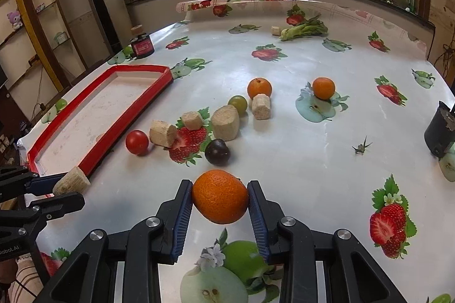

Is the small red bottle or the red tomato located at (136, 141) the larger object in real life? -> small red bottle
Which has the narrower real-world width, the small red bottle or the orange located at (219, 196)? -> orange
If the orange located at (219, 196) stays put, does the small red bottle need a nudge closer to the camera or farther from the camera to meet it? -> closer
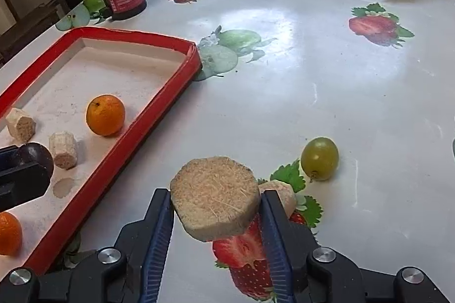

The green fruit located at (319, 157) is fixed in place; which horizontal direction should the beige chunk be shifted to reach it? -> right
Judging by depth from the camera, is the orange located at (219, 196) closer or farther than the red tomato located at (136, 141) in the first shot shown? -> closer
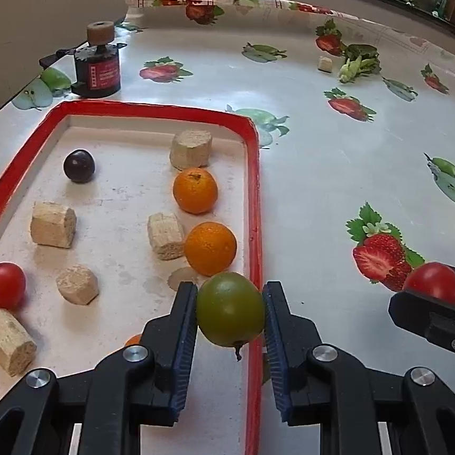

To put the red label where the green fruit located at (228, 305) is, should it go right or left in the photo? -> right
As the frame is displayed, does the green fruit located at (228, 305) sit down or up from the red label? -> down
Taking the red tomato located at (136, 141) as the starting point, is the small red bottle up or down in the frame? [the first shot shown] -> up
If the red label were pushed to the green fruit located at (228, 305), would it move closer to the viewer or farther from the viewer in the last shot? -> closer
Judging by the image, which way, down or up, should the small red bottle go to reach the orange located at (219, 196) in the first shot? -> down
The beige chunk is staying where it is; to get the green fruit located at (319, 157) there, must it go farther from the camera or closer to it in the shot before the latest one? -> closer
